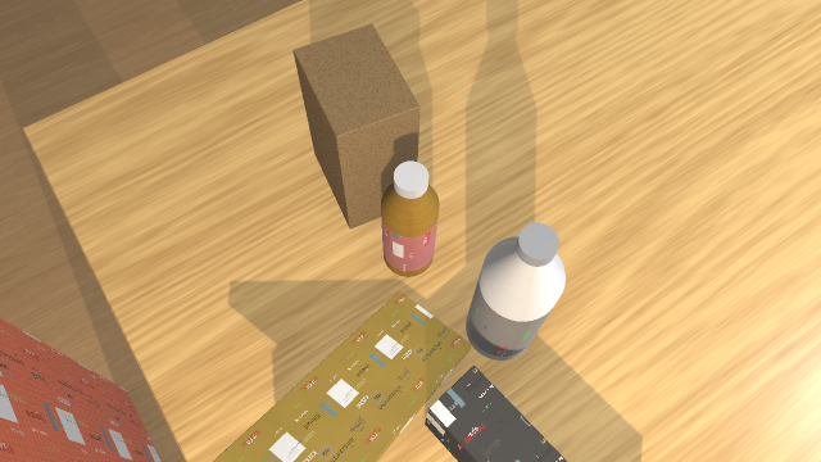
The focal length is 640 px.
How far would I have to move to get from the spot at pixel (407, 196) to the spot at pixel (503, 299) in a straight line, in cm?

12.0 cm

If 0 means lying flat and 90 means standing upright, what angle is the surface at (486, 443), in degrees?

0 deg

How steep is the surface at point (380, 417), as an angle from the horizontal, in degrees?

26 deg

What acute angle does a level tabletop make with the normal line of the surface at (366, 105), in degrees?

90 deg

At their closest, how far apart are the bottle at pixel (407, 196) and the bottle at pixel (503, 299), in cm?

6.3 cm

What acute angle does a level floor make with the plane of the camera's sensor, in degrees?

26 deg

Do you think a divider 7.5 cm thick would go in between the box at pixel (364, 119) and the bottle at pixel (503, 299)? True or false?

true

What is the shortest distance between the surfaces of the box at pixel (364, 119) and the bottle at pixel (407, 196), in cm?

2.5 cm

